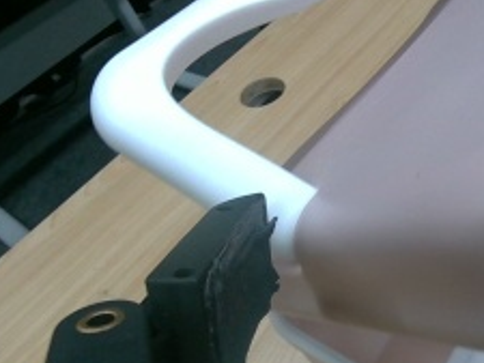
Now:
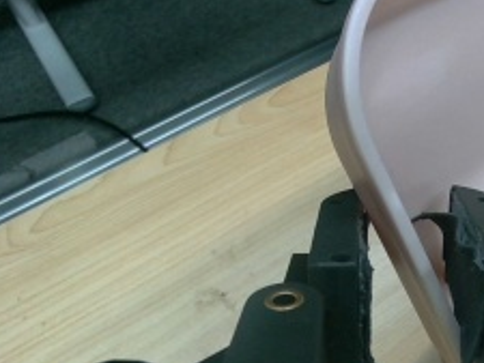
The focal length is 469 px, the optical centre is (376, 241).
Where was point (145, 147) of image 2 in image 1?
hidden
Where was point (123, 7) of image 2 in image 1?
[62, 171]
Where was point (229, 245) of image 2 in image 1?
[105, 260]
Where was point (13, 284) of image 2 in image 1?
out of view
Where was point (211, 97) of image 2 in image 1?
hidden
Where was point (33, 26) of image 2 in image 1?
out of view
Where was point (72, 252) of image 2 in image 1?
out of view
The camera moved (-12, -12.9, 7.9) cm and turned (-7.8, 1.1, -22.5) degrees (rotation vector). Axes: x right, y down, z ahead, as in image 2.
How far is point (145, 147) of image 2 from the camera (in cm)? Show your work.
Match in image 1: hidden, so can't triangulate
Depth ≈ 117.0 cm
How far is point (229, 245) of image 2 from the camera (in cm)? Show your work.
Match in image 1: (105, 260)
Lens distortion: small
With the camera's turn undone = (105, 260) rotated by (7.8, -1.1, 22.5) degrees = (114, 87)
Shift in y = 87 − 245 = -158 px
Pixels from centre = 87 − 241 = -154 px
Depth = (focal length × move down − pixels from centre × move ahead) ÷ shift = (469 × (-12.9) − (-154) × 7.9) ÷ (-158) = (-6050.1 − (-1216.6)) ÷ (-158) = -4833.5 ÷ (-158) = 30.6 cm
